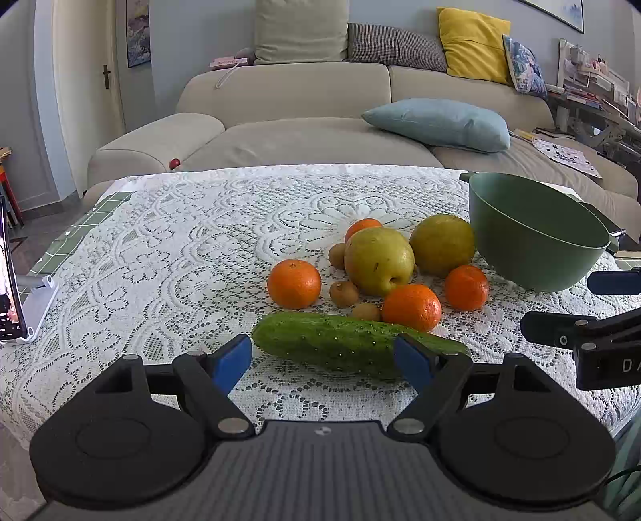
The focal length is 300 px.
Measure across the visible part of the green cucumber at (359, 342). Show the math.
Real size ≈ 4.0 cm
Endpoints: (354, 375), (363, 320)
Size in the image = √((363 - 354)² + (375 - 320)²) = 56 px
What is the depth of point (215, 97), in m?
1.132
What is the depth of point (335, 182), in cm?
51.9
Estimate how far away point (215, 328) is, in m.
0.248
